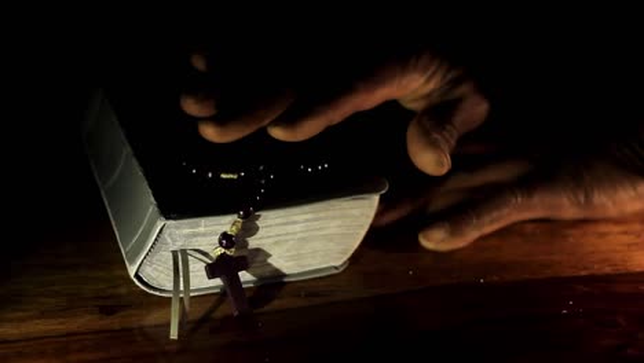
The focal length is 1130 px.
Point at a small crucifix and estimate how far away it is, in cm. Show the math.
Pixel: (230, 279)
Opposite edges: (220, 253), (242, 314)
Size in pixels = sqrt((242 - 220)^2 + (314 - 253)^2) = 65 px
True size ≈ 3.7 cm
Depth = focal length * true size / size in pixels = 1130 * 3.7 / 65 = 64.3 cm
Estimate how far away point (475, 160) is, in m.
0.804
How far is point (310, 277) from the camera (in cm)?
69.0
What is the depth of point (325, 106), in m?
0.652
